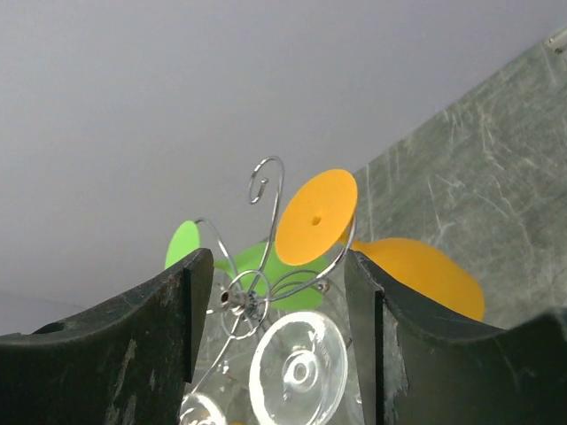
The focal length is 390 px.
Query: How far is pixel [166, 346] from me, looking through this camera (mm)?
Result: 99 mm.
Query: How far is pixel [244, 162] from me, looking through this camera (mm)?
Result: 682 mm.
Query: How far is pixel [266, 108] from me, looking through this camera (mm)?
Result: 596 mm.
